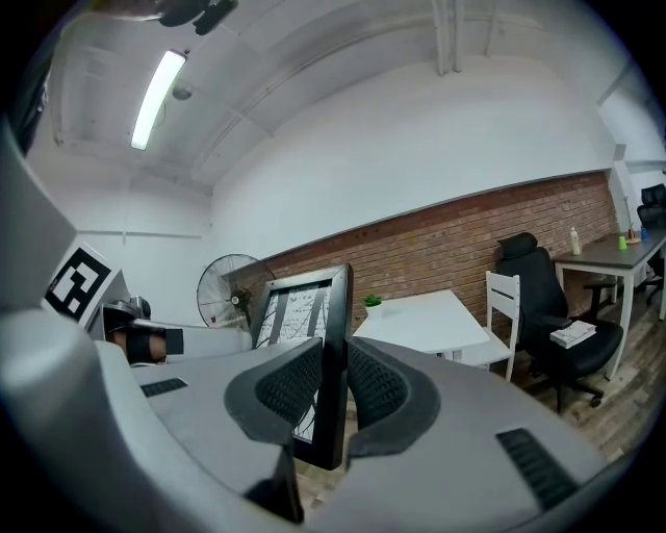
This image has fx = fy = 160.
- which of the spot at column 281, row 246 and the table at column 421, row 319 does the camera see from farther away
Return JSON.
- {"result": "spot at column 281, row 246"}
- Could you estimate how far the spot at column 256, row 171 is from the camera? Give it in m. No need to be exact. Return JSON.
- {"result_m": 1.85}
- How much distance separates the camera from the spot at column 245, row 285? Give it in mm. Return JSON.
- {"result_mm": 1342}
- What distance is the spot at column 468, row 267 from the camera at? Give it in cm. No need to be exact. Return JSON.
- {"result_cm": 102}
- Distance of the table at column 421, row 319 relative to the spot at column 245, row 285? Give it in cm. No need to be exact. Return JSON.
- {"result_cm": 142}
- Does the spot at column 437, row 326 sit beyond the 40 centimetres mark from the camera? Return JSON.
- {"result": true}
